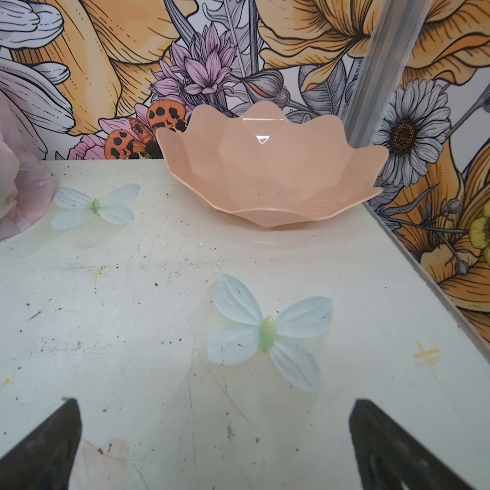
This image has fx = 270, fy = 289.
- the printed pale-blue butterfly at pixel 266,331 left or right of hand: Right.
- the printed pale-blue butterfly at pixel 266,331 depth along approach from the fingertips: 112 mm.
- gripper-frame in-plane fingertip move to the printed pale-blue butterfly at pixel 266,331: Right: 42 mm / down: 62 mm.
